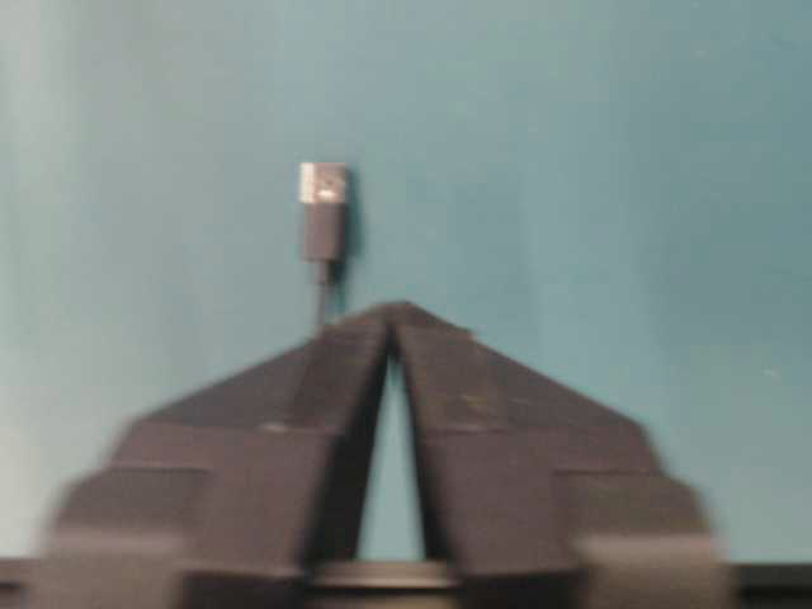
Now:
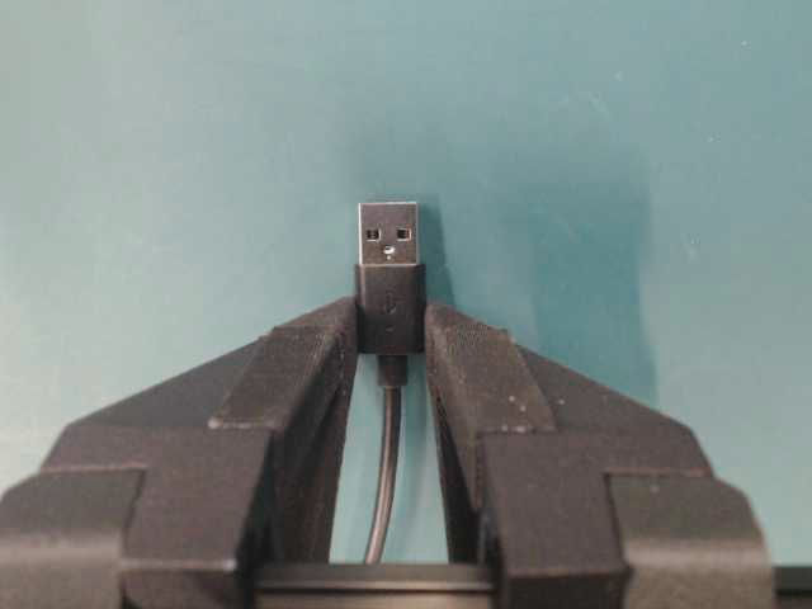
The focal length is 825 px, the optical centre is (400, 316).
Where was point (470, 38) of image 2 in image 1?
[359, 70]
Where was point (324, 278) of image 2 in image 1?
[268, 210]
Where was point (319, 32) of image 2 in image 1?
[272, 67]
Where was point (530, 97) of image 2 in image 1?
[394, 102]
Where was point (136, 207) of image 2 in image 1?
[155, 168]
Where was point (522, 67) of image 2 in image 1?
[389, 86]
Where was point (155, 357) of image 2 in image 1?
[158, 262]
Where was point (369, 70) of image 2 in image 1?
[300, 88]
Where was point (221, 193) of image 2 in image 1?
[208, 159]
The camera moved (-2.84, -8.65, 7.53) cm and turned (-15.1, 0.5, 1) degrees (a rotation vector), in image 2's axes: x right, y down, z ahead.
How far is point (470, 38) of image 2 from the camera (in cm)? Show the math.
Same point in image 1: (359, 70)
Lens distortion: small
With the camera's turn undone = (359, 70) rotated by (15.1, -0.5, -1) degrees = (339, -193)
Disparity in y = -193 - 38 = -231 px
Pixels from centre = -193 - 316 = -509 px
Depth = (focal length · move down - pixels from centre · move ahead) / disparity = (825 · (-8.65) - (-509) · 7.53) / (-231) = (-7136.25 - (-3832.77)) / (-231) = -3303.48 / (-231) = 14.3 cm
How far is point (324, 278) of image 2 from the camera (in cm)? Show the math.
Same point in image 1: (268, 210)
Lens distortion: small
With the camera's turn undone = (268, 210) rotated by (15.1, -0.5, -1) degrees = (247, -22)
Disparity in y = -22 - 278 = -300 px
Pixels from centre = -22 - 316 = -338 px
Depth = (focal length · move down - pixels from centre · move ahead) / disparity = (825 · (-8.65) - (-338) · 7.53) / (-300) = (-7136.25 - (-2545.14)) / (-300) = -4591.11 / (-300) = 15.3 cm
